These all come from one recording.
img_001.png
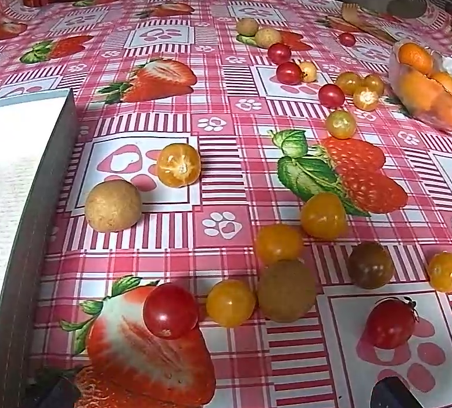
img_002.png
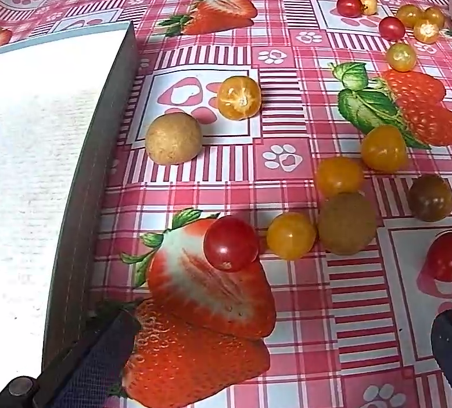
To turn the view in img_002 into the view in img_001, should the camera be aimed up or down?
up
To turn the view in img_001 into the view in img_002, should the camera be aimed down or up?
down
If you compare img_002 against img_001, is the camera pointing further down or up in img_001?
up
